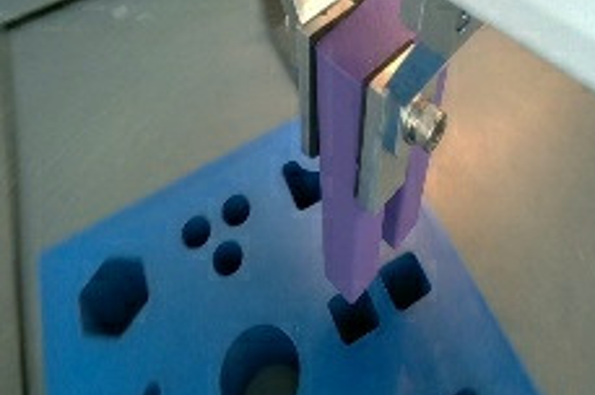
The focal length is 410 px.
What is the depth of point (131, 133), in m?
0.356
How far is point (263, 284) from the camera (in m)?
0.235
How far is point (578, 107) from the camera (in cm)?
34.0
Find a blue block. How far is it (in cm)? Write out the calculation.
Pixel: (157, 315)
Edge pixels: (45, 348), (510, 348)
Apparent size = 510 - 45 = 465 px
Physical size ~ 25.4 cm
Depth = focal length * physical size / apparent size = 410 * 25.4 / 465 = 22.4 cm
